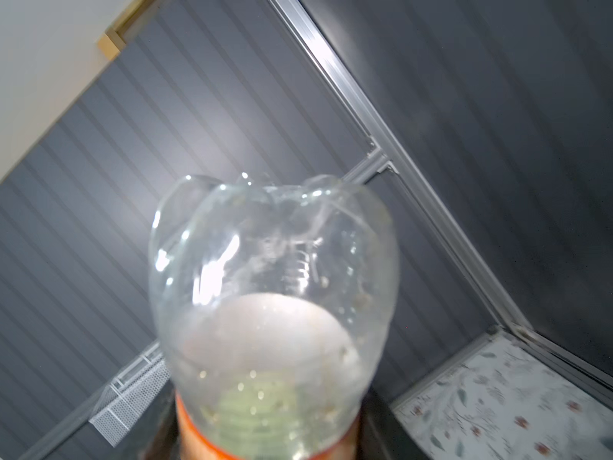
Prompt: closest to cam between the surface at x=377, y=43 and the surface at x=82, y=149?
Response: The surface at x=377, y=43

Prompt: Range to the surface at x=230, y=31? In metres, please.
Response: 0.475 m

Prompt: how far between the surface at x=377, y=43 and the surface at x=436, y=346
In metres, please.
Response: 0.612 m

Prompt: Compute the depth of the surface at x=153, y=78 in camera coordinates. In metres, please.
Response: 0.467 m

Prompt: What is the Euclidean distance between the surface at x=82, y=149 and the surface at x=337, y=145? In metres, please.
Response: 0.530 m

